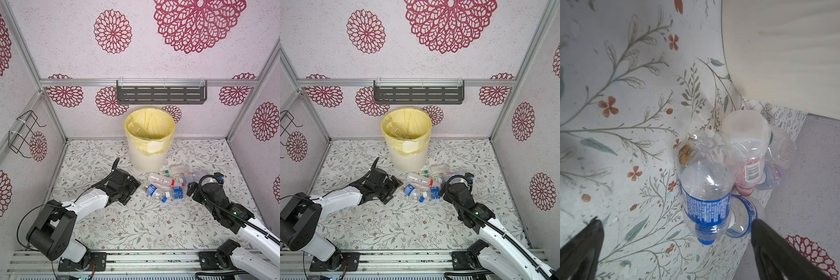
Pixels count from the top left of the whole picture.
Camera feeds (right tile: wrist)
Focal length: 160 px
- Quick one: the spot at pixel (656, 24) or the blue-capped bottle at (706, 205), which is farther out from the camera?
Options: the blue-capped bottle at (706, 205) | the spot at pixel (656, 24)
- the blue-capped bottle at (706, 205)
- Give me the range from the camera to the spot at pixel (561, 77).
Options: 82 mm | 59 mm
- 82 mm
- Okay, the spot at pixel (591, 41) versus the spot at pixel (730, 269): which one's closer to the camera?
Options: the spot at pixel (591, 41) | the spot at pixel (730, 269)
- the spot at pixel (591, 41)
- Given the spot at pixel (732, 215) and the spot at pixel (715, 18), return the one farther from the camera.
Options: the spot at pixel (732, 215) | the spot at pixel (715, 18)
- the spot at pixel (732, 215)
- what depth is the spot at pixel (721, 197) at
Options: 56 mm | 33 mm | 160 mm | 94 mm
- 160 mm
